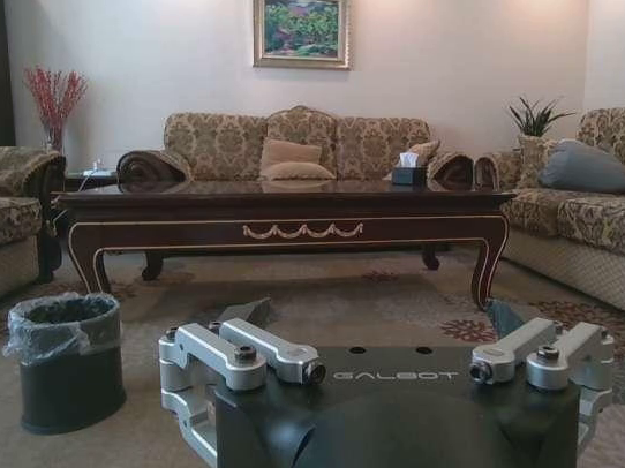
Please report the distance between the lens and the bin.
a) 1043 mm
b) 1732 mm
a
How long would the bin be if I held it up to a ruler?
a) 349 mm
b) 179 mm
a
